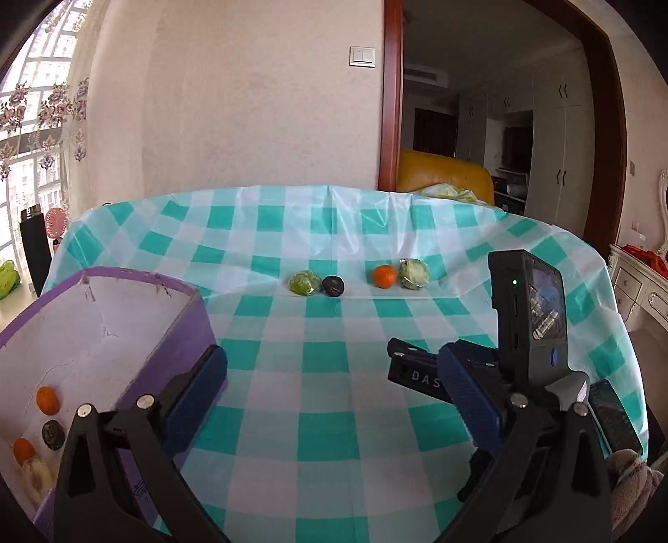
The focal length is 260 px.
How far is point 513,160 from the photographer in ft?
7.701

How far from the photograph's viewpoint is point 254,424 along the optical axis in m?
0.216

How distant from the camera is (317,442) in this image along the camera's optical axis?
8.03 inches

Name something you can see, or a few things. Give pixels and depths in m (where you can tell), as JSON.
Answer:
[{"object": "orange fruit", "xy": [46, 399]}, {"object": "checked tablecloth", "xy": [317, 334], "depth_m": 0.352}, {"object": "pale fruit", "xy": [35, 480]}, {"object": "purple box", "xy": [190, 329], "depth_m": 0.187}, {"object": "dark round fruit", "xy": [52, 435]}]

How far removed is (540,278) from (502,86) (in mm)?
3448

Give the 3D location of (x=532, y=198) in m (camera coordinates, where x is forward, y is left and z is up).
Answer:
(1.816, -1.882, 0.725)

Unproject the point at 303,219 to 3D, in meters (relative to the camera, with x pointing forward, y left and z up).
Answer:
(0.530, 0.063, 0.116)

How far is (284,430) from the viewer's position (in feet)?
0.699

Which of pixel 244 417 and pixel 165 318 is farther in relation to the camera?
pixel 165 318

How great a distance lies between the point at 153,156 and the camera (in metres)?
0.666

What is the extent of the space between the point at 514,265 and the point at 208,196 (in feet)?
1.902

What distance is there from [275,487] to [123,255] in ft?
1.380

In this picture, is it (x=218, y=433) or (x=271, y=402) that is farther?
(x=271, y=402)

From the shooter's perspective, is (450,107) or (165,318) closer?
(165,318)

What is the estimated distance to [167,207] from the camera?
1.552ft

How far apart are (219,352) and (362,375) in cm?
21.9

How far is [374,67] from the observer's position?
2.220 ft

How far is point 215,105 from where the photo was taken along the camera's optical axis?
747 millimetres
